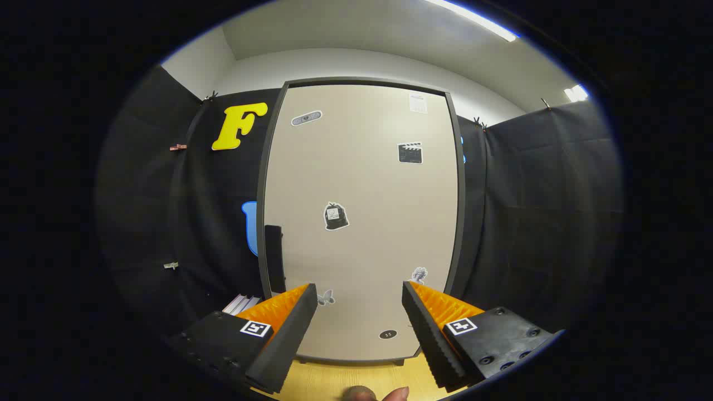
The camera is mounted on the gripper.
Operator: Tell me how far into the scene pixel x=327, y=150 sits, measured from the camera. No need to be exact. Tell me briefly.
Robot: Looks like 28 centimetres.
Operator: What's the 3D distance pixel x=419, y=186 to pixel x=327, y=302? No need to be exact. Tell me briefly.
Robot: The distance is about 28 centimetres.
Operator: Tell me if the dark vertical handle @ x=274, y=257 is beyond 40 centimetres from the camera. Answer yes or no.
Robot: No
